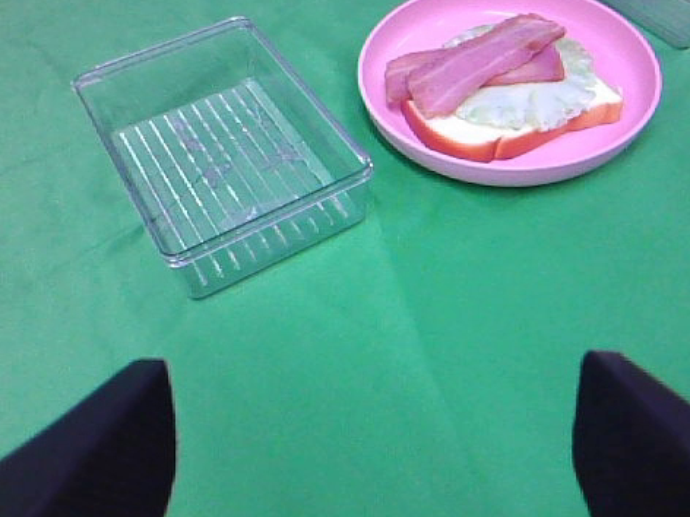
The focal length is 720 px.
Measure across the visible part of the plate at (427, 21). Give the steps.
Physical size ≈ 20.7 cm
Edges: (358, 83), (661, 83)
Size in pixels = 661 - 358 = 303 px
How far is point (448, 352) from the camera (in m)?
0.400
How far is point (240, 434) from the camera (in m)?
0.375
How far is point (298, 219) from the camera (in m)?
0.430
